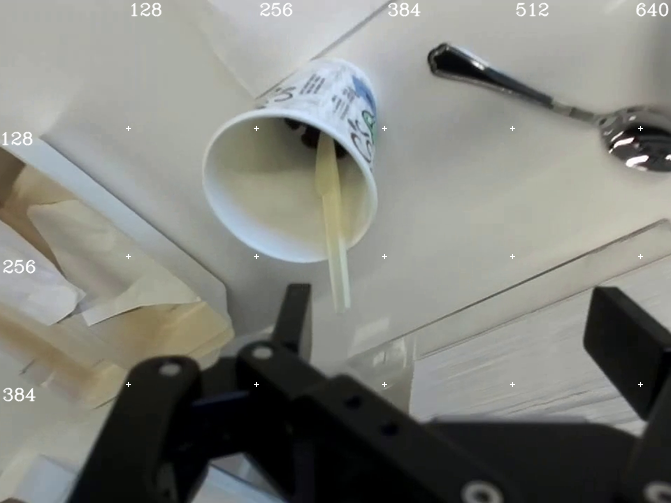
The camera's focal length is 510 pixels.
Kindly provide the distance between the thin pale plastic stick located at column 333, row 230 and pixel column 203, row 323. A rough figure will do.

I get 26 centimetres.

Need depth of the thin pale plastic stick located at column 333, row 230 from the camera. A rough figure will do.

26 centimetres from the camera.

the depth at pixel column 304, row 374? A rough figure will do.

I'd say 11 centimetres.

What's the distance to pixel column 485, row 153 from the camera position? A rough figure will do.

Looks like 34 centimetres.

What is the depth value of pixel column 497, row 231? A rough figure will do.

I'd say 38 centimetres.

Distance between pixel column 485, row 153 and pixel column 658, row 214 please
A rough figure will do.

13 centimetres or so.

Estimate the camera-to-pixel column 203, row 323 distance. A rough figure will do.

Roughly 47 centimetres from the viewpoint.

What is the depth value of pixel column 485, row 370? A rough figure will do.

40 centimetres or so.

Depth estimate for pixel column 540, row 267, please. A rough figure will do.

I'd estimate 39 centimetres.

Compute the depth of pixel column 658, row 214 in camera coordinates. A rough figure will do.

The depth is 35 centimetres.

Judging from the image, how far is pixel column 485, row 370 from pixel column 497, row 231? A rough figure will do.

That's roughly 11 centimetres.

